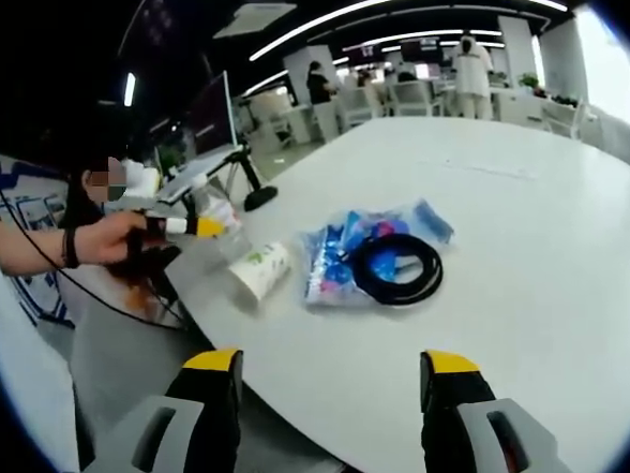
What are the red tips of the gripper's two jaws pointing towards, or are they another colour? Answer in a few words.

The tips are yellow, not red

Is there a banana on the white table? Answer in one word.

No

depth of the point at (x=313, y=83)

111.5 inches.

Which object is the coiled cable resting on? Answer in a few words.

The blue plastic packet

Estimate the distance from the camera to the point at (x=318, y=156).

30.4 inches.

